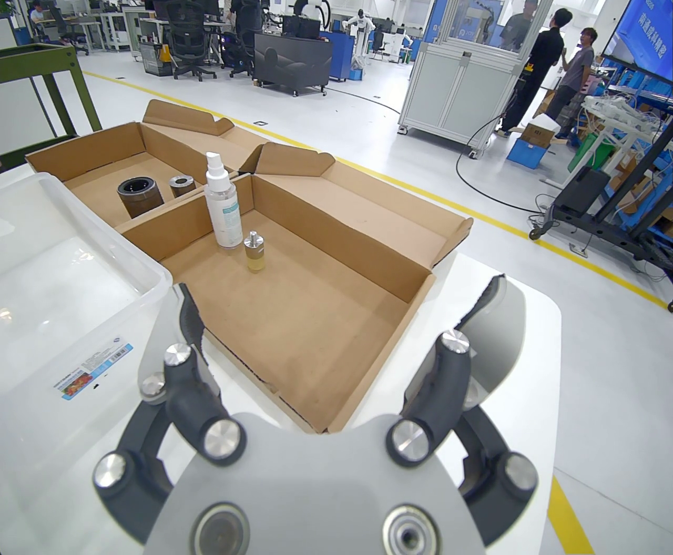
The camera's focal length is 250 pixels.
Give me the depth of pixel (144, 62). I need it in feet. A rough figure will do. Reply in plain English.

Pixel (144, 62) lies at roughly 11 feet from the camera.

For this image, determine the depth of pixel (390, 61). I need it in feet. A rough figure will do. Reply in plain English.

The range from the camera to pixel (390, 61) is 21 feet.

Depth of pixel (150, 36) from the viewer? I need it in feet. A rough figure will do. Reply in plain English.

The distance between the lens and pixel (150, 36) is 11 feet.

